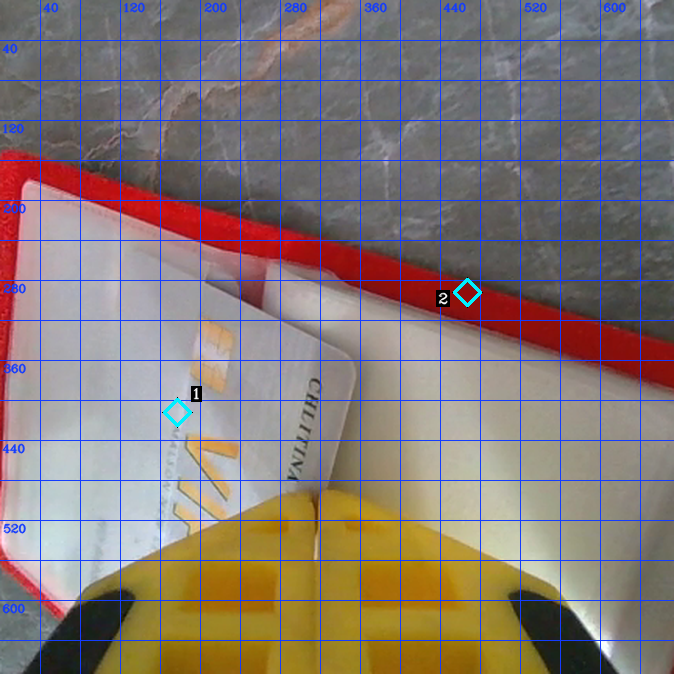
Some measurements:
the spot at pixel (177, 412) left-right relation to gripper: left
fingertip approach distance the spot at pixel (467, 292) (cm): 1
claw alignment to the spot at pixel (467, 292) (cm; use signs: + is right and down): [+2, -3]
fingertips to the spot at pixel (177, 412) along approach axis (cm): 2
